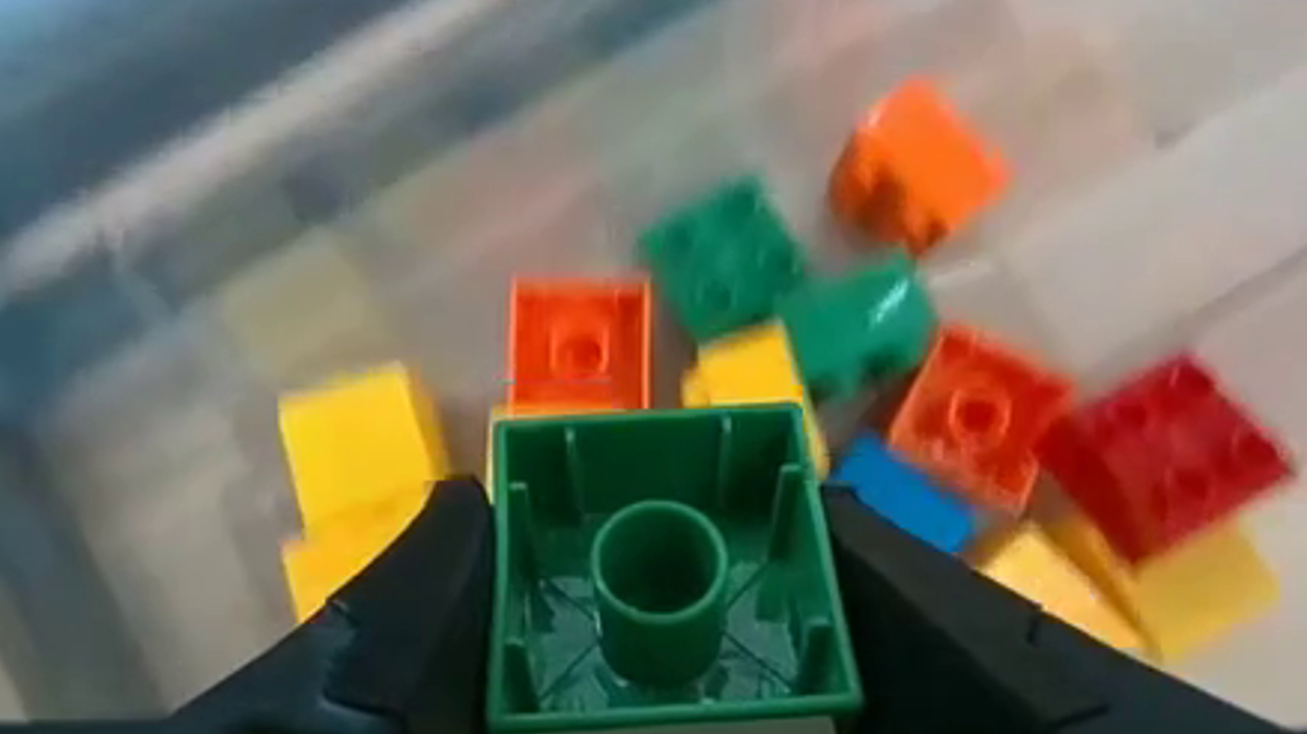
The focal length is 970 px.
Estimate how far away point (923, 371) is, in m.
0.218
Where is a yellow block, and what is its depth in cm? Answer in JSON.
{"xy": [368, 458], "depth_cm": 21.6}
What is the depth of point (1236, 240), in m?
0.238
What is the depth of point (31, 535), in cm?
24.6
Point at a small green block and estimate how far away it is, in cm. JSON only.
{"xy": [857, 317], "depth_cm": 21.2}
